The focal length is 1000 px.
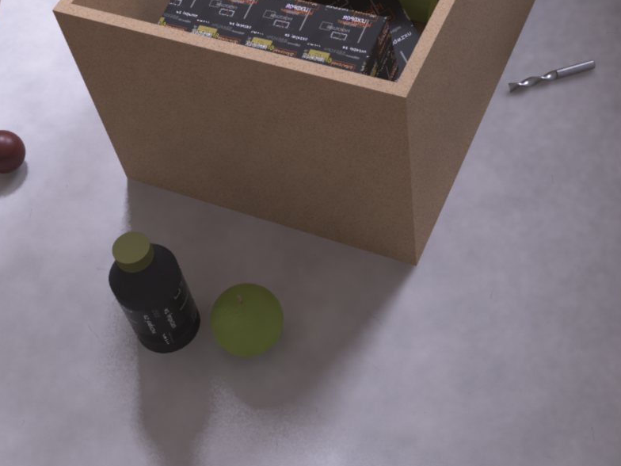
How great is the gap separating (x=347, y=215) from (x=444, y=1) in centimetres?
20.4

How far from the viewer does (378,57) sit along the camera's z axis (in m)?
0.82

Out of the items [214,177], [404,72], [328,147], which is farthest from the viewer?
[214,177]

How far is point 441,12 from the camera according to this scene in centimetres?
74.1

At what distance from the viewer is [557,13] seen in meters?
1.03

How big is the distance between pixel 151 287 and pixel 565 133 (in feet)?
1.37

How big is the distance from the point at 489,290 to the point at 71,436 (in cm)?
37.1

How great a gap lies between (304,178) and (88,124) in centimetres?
29.4

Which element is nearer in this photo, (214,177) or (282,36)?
(282,36)

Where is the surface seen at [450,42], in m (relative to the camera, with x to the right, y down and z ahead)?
(0.107, -0.146, 0.768)

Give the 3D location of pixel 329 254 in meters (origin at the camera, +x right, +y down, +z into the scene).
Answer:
(0.017, 0.019, 0.896)

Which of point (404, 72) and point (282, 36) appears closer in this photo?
point (404, 72)

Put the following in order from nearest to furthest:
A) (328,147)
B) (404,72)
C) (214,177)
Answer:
1. (404,72)
2. (328,147)
3. (214,177)

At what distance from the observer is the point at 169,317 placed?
81.7 cm

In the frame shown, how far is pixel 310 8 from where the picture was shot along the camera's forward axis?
0.84 metres

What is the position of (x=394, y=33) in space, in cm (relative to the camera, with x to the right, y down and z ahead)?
(8.1, -19.2, 96.4)

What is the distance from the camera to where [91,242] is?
3.069ft

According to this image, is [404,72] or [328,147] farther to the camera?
[328,147]

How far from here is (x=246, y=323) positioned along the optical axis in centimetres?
80.5

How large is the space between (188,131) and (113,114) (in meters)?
0.08

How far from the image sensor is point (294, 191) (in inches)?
33.97

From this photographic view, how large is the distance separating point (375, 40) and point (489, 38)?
0.14m

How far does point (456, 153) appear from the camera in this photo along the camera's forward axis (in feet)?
2.95
